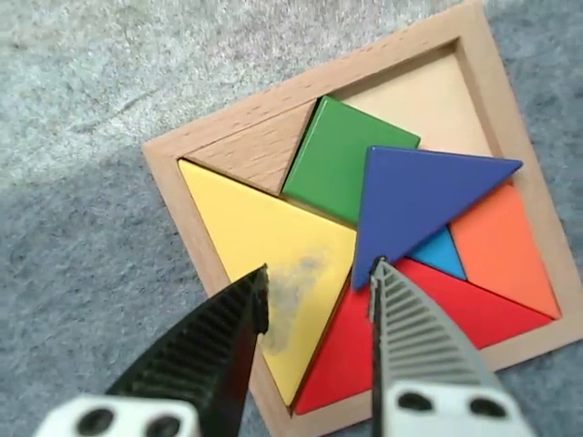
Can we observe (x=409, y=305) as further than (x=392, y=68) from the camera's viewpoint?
No

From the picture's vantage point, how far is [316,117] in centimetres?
13.6

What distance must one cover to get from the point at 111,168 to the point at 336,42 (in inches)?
3.63

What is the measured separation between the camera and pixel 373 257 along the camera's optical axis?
0.14 meters

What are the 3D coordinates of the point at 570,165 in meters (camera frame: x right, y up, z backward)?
(0.098, 0.019, -0.144)

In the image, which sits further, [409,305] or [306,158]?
[306,158]

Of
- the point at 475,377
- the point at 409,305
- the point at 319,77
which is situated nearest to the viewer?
the point at 475,377

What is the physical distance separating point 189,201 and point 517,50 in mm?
124

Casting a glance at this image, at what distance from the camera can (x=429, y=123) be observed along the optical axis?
0.14 m

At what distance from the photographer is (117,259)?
0.505 feet

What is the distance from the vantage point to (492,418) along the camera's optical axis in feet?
0.23

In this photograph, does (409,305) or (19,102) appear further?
(19,102)

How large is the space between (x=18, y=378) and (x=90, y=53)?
12.7 cm

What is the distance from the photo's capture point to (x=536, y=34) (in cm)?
14.0

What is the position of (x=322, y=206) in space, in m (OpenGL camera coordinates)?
(0.011, 0.004, -0.139)

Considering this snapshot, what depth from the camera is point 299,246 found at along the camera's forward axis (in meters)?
0.14

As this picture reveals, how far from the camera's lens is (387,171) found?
5.10 inches

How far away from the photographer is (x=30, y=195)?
153mm

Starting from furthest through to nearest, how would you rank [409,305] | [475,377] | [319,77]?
[319,77]
[409,305]
[475,377]

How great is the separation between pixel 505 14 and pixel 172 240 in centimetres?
14.1

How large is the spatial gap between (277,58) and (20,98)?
94 millimetres

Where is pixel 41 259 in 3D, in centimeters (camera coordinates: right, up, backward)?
(-9.4, -1.6, -15.5)

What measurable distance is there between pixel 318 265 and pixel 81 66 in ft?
0.36
